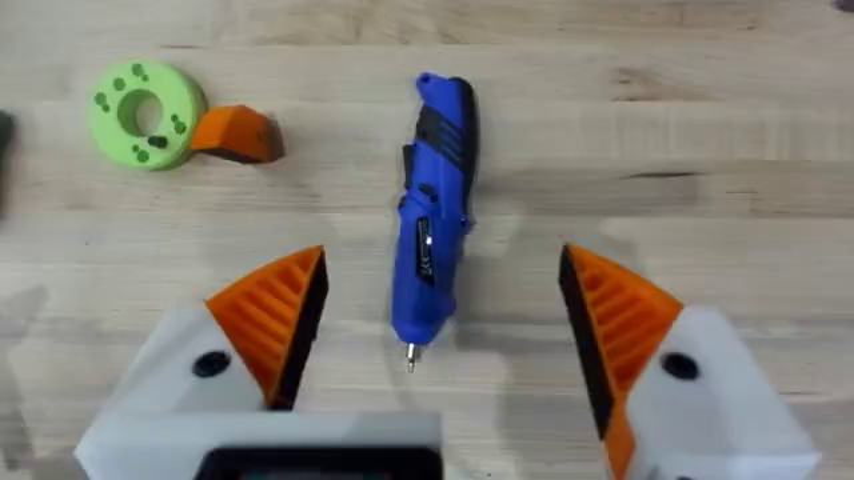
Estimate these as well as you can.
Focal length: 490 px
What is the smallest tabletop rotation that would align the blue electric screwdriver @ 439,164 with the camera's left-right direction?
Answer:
Approximately 84°.
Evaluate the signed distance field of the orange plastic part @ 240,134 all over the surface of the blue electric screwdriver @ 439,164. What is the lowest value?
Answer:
Approximately 4.1 in.
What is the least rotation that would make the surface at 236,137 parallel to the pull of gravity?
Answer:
Approximately 4°.
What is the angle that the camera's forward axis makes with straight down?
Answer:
Approximately 5°.
